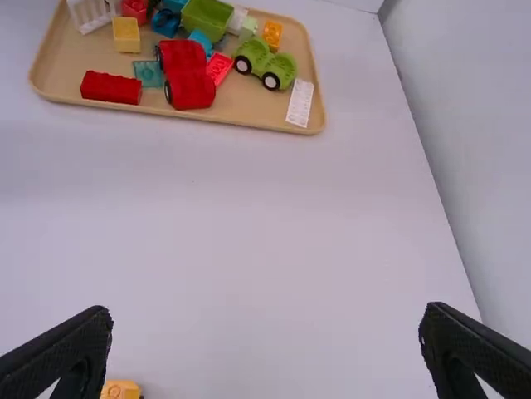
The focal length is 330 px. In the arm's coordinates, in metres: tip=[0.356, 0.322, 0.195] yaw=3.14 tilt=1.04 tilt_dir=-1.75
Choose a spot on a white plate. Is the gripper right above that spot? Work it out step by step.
White plate: pixel (300, 103)
Going straight down, the gripper lands at: (196, 377)
Error right in the image ≈ 0.112 m
Error up in the image ≈ 0.356 m
Image right, in the arm's axes = (cos(yaw), sin(yaw)) = (cos(3.14), sin(3.14)) = (-1.000, 0.002)
Image up, in the arm's axes = (-sin(yaw), cos(yaw)) = (-0.002, -1.000)
Move = error right × image right + error up × image up = 0.112 × (-1.000, 0.002) + 0.356 × (-0.002, -1.000) = (-0.113, -0.356) m
Goal = tip + move = (0.356, 0.322) + (-0.113, -0.356) = (0.243, -0.034) m
Distance to move = √((-0.113)² + (-0.356)²) = 0.374 m
Lined up (within 0.02 m)? 0.374 ≥ 0.02, so no
